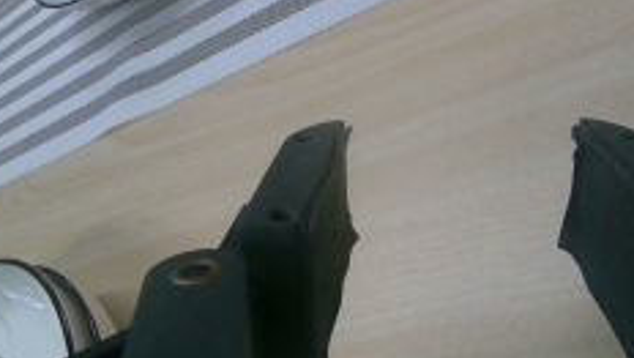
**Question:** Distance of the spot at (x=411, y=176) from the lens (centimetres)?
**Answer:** About 18.4 centimetres from the camera.

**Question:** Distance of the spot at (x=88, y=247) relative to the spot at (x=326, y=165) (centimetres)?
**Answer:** Close to 23.9 centimetres.

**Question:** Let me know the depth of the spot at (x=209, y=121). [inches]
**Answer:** Approximately 10.4 inches.

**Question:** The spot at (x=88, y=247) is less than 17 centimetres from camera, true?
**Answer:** No.

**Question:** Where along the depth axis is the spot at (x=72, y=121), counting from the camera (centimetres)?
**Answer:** Depth: 34.9 centimetres.

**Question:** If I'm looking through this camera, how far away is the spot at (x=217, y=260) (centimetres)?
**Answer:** The depth is 7.4 centimetres.

